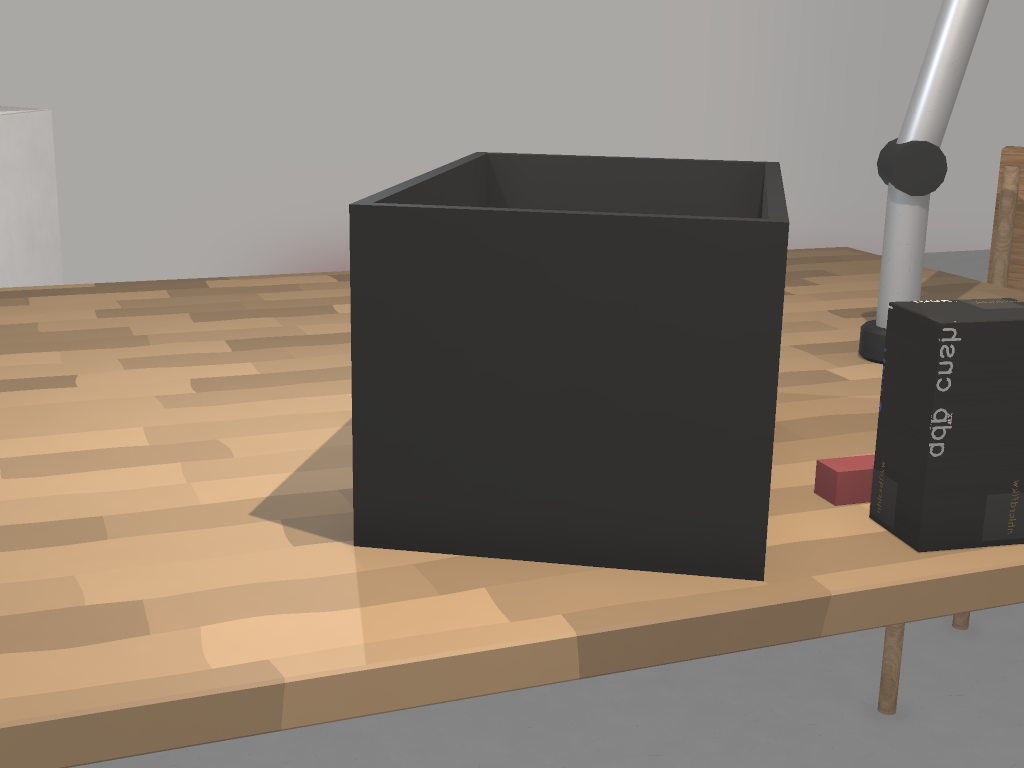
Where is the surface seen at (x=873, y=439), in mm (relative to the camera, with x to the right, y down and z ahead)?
(300, 46, 1104)

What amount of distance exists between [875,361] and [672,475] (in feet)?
2.05

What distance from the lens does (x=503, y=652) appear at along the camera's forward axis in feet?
2.37

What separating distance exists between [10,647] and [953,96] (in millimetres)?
1009

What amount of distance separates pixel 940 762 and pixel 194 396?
4.234 feet

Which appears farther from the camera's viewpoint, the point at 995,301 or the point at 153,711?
the point at 995,301

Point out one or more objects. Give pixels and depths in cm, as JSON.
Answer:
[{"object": "box", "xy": [951, 425], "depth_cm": 84.3}]

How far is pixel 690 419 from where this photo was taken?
2.609 feet

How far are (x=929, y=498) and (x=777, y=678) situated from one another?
1.40 meters

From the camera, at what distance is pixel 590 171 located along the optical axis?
3.728ft

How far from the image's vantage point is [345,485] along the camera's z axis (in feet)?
3.18

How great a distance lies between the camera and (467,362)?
31.94 inches

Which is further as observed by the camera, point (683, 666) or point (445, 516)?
point (683, 666)

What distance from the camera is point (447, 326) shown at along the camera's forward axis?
80.8 centimetres

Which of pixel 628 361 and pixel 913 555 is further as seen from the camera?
pixel 913 555

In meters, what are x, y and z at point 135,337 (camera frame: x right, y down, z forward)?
(-0.401, -0.050, 1.416)

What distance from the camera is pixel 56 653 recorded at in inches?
27.67

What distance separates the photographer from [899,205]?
1327mm
